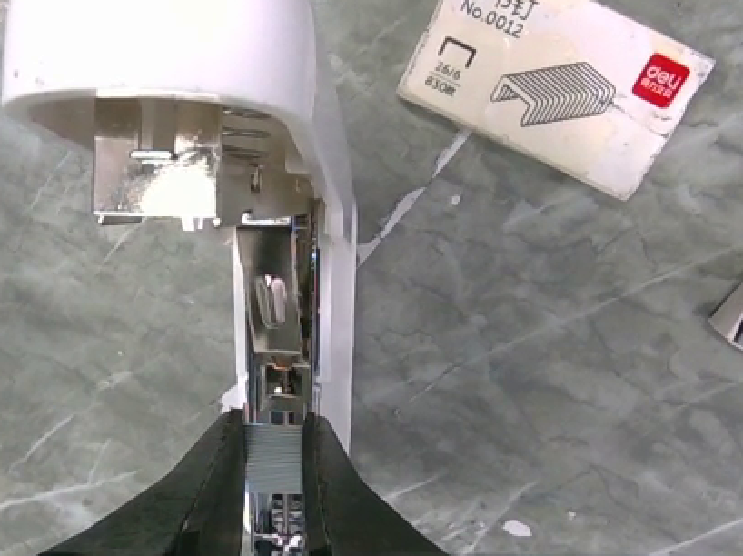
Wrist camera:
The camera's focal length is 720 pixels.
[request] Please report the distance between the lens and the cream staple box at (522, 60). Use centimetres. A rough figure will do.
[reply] 14 cm
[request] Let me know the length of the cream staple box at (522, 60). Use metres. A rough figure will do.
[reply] 0.05 m
